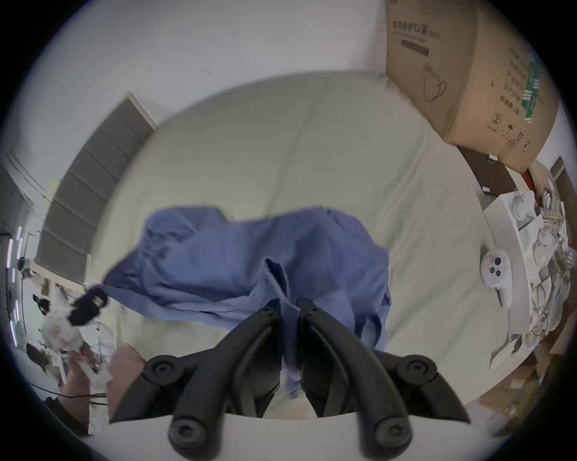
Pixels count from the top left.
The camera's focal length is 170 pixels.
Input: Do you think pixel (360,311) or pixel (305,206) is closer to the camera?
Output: pixel (360,311)
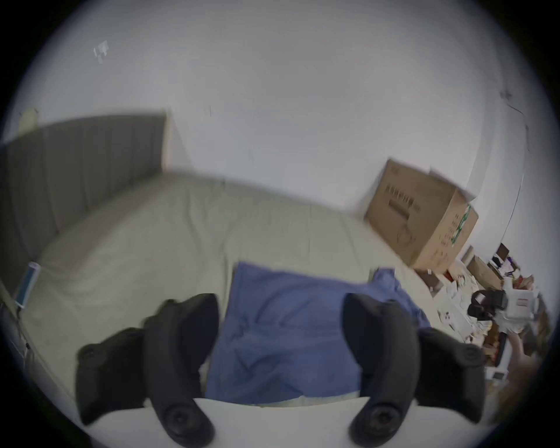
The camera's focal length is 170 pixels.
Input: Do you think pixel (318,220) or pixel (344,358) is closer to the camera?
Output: pixel (344,358)
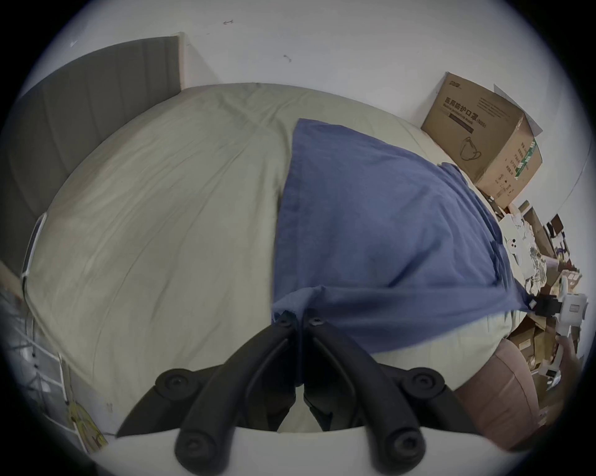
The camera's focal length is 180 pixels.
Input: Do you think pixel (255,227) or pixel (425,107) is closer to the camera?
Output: pixel (255,227)
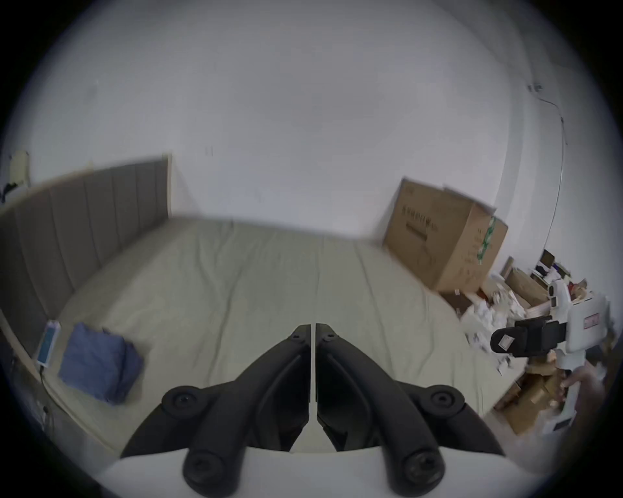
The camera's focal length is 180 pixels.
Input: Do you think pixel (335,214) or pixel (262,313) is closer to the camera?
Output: pixel (262,313)
